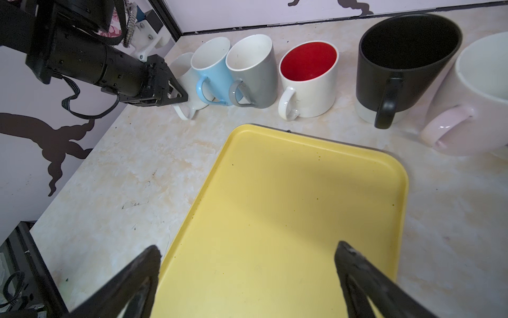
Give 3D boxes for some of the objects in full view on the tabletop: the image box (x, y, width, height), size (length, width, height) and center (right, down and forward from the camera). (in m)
1. white mug: [278, 41, 61, 80]; [0.110, 0.083, 0.081]; [0.090, -0.106, 0.290] m

